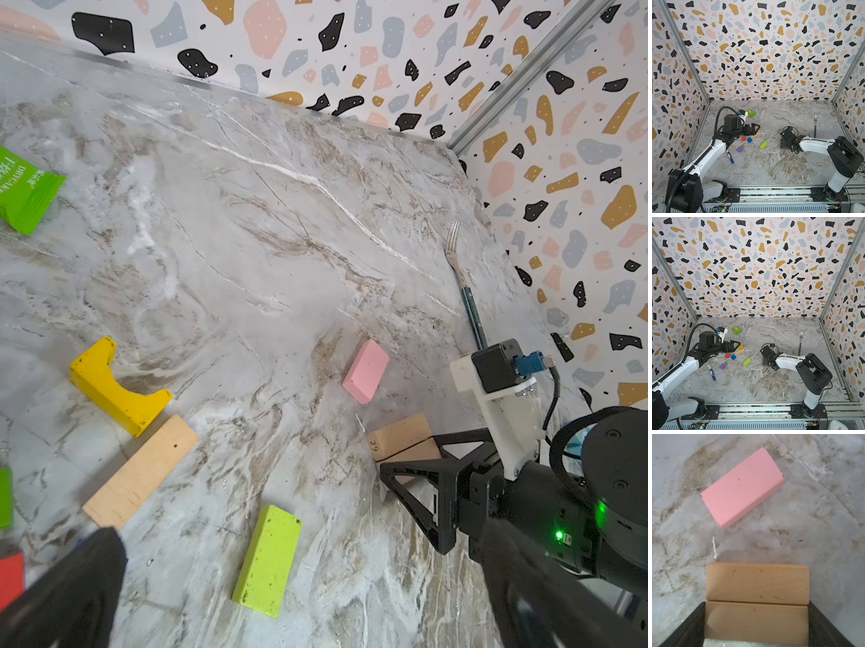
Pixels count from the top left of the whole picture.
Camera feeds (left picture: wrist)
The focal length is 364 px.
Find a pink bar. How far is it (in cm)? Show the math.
Pixel: (365, 372)
Opposite edges: (354, 397), (379, 345)
Apparent size = √((379 − 354)² + (397 − 345)²) = 58 px
Real size ≈ 6.2 cm
Distance = focal length × real size / apparent size = 364 × 6.2 / 58 = 38.9 cm
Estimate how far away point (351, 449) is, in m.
0.340
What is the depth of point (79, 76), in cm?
34.2
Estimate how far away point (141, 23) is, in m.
0.383
